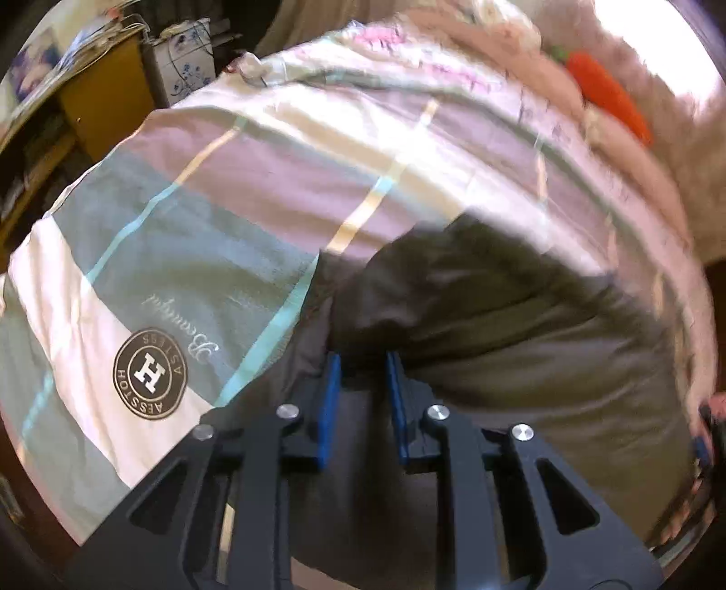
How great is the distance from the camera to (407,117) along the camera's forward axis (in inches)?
13.35

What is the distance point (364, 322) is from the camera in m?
0.12

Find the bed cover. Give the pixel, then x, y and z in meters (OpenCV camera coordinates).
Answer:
(218,235), at (-0.133, -0.051, 0.229)

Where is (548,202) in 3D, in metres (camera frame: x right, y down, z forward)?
(0.278, -0.132, 0.336)

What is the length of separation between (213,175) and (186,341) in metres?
0.17

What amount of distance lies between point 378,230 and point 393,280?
14.1cm

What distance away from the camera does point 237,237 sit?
232 mm

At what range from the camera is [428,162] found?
30.9 cm

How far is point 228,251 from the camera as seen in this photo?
22.6cm

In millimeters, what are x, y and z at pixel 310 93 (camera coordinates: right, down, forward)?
(-77, -288, 330)

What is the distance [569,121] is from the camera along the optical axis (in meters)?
0.54

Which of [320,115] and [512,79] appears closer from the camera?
[320,115]

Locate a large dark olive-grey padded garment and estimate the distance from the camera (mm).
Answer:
(522, 335), 124 mm

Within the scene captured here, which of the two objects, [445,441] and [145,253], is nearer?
[445,441]

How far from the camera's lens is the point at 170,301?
20.1cm

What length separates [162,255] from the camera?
212mm

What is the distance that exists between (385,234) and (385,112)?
0.21 metres

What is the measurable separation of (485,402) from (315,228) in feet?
0.66

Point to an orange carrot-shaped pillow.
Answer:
(607, 95)

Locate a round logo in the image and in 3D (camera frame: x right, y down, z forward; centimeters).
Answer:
(150, 375), at (-17.8, 7.1, 17.6)

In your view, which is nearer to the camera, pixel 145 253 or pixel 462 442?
pixel 462 442

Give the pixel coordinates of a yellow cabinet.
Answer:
[108,105]
